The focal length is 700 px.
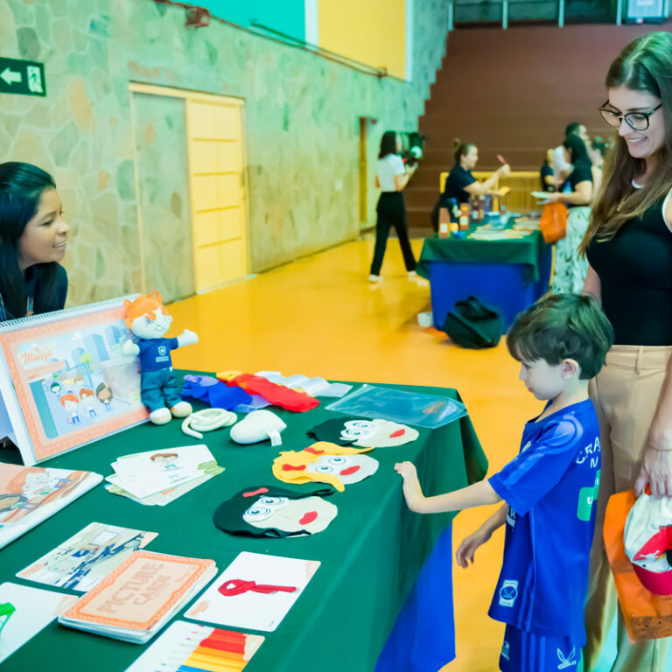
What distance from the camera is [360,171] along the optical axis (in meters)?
11.5

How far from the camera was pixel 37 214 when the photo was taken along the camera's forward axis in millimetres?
1646

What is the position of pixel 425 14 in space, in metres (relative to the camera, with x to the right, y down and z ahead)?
(1.85, -6.63, 14.44)

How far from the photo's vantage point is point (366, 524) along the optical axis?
117 centimetres

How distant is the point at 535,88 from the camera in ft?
45.4

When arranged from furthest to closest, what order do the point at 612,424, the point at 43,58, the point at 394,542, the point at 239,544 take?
the point at 43,58 > the point at 612,424 > the point at 394,542 > the point at 239,544

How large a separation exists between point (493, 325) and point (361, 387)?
3311 millimetres

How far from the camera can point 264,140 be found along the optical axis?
821cm

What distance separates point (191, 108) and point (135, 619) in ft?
20.7

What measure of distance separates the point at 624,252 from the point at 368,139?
10.6 m

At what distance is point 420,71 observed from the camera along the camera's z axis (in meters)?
14.4

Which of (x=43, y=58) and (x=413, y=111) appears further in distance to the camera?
(x=413, y=111)

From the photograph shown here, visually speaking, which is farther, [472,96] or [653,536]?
[472,96]

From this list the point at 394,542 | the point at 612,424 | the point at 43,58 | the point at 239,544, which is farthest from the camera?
the point at 43,58

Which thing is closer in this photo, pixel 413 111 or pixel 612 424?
pixel 612 424

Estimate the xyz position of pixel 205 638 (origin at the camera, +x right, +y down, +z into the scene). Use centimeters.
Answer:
(-17, 39, 90)

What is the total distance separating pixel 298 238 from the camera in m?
9.29

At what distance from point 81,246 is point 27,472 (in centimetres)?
432

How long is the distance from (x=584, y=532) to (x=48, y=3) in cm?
503

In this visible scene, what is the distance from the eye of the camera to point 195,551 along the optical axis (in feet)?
3.59

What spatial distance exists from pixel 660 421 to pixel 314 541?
29.0 inches

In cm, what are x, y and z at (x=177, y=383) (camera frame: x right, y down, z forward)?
(-42, 13, 185)

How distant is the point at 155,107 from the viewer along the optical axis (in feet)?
20.0
